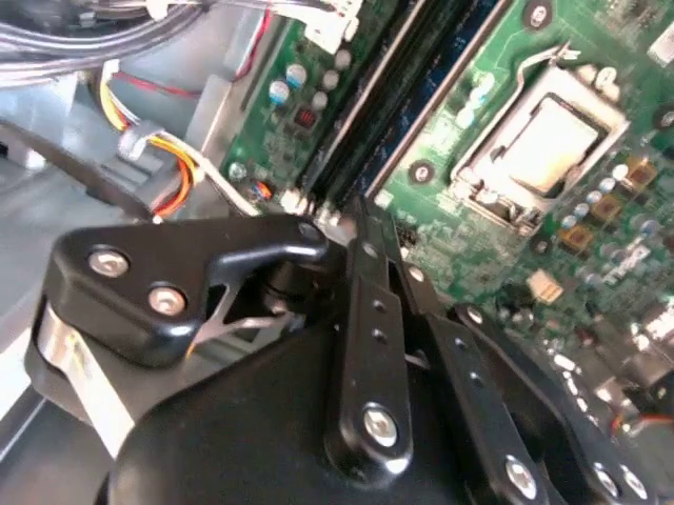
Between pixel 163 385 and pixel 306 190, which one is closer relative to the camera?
pixel 163 385

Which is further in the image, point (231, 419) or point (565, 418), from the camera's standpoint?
point (565, 418)

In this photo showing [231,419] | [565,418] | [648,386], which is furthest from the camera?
[648,386]

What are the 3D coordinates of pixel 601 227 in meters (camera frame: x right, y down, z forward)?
(0.132, -0.011, 0.205)

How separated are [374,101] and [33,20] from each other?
4.43 inches

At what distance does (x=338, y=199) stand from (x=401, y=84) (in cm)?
5.6

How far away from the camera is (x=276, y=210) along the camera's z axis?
0.667 ft

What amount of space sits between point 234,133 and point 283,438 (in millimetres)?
157

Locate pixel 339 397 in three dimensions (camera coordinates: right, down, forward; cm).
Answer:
(0.1, 2.4, 6.7)

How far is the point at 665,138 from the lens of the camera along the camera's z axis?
0.182 metres

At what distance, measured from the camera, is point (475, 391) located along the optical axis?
0.081 m

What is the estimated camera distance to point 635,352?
0.209 metres

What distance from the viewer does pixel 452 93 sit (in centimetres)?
17.1

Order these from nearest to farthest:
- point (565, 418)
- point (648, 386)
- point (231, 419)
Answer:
point (231, 419) < point (565, 418) < point (648, 386)

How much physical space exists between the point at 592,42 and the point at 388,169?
3.72 inches

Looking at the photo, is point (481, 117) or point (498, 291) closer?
point (481, 117)

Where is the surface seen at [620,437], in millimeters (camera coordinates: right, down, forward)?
(150, 99, 216)

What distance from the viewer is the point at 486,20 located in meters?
0.137

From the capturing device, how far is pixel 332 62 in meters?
0.162

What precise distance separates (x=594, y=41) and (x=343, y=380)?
0.562 feet

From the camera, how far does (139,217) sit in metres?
0.135

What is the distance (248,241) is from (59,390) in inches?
1.93

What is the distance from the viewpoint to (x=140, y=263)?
78 millimetres
